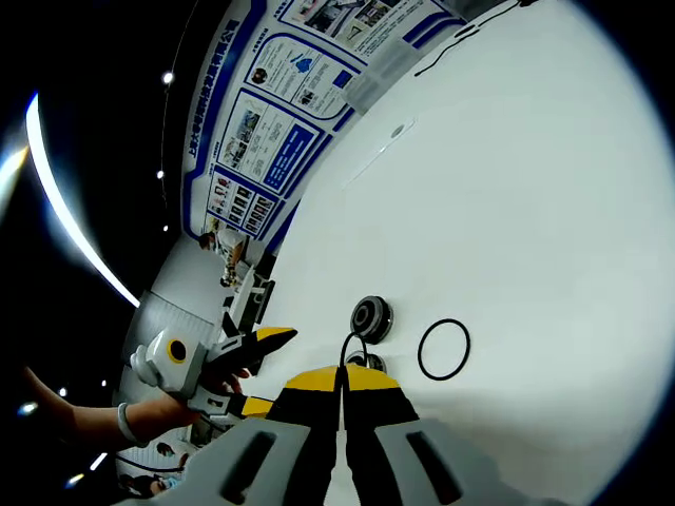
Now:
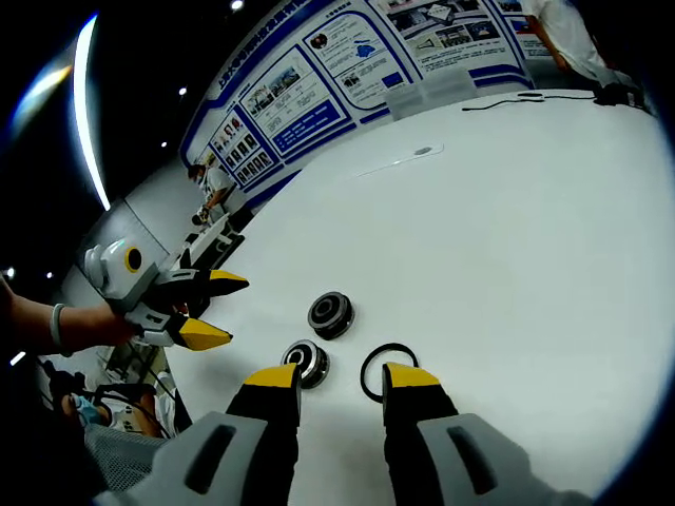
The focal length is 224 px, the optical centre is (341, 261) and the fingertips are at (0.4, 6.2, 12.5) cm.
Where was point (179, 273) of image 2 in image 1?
[227, 344]
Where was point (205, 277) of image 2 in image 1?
[252, 340]
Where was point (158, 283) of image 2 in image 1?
[210, 359]
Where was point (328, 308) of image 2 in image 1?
[365, 314]
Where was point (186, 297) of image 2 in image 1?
[241, 364]
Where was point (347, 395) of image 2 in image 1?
[410, 387]
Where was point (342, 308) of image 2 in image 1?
[378, 309]
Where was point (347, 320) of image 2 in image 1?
[387, 318]
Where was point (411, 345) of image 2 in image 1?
[458, 316]
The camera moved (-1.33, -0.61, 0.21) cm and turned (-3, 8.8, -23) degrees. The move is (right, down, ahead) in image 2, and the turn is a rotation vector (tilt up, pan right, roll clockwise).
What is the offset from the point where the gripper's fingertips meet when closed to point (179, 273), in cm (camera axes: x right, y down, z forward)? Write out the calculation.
Match in image 1: (227, 344)
Lens distortion: too large to triangulate
Depth ≈ 22.3 cm
Right of the camera ≈ -19.9 cm
Down from the camera ≈ 1.5 cm
From the fingertips = (right, down, depth) − fingertips = (-19.9, 1.5, 22.3) − (0.4, 6.2, 12.5) = (-20.3, -4.7, 9.8) cm
Is that point where the fingertips would close? no
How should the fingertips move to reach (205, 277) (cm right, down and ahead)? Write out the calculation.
Match in image 1: (252, 340)
Lens distortion: too large to triangulate
Depth ≈ 22.4 cm
Right of the camera ≈ -15.8 cm
Down from the camera ≈ 1.9 cm
From the fingertips = (right, down, depth) − fingertips = (-15.8, 1.9, 22.4) − (0.4, 6.2, 12.5) = (-16.2, -4.3, 9.9) cm
Is that point where the fingertips would close? no
